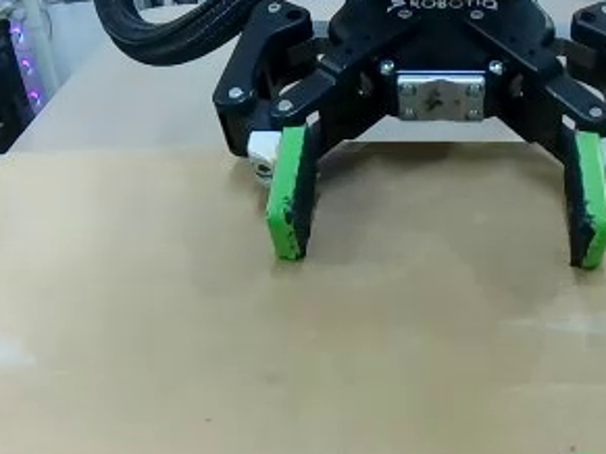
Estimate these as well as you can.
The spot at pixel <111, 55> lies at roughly 670 millimeters from the camera.
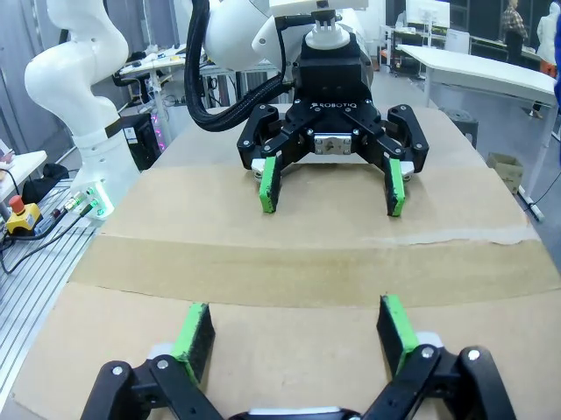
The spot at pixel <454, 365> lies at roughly 91 millimeters from the camera.
